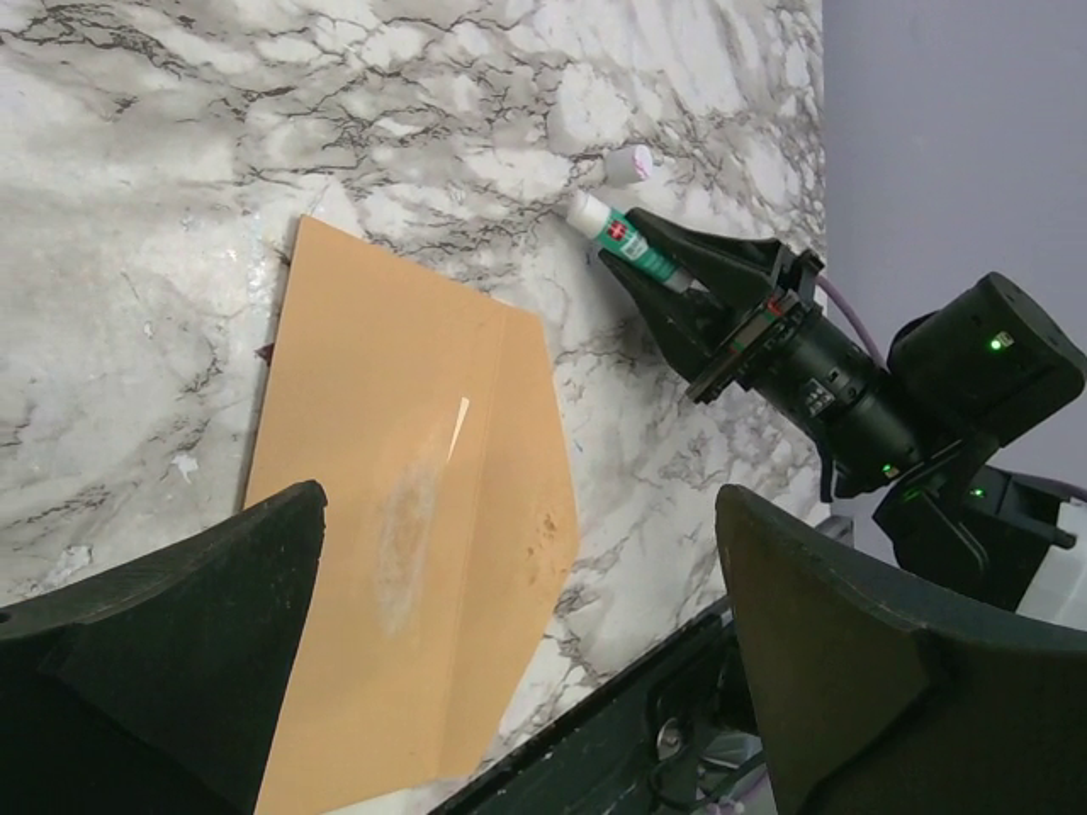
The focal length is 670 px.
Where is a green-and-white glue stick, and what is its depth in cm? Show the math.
Pixel: (590, 216)
Edge pixels: (570, 203), (691, 283)
Size in the image = sqrt((691 - 570)^2 + (283 - 203)^2) = 145 px
True size: about 7.9 cm
Distance from the camera = focal length * true size / size in the image = 670 * 7.9 / 145 = 36.5 cm
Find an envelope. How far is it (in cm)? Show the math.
Pixel: (410, 398)
Edge pixels: (404, 259), (421, 781)
Size in the image = sqrt((421 - 404)^2 + (781 - 259)^2) = 522 px
True size: about 22.6 cm
Distance from the camera = focal length * true size / size in the image = 670 * 22.6 / 522 = 29.0 cm
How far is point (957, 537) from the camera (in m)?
0.334
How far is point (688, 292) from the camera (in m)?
0.369
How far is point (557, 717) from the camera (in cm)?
36.7
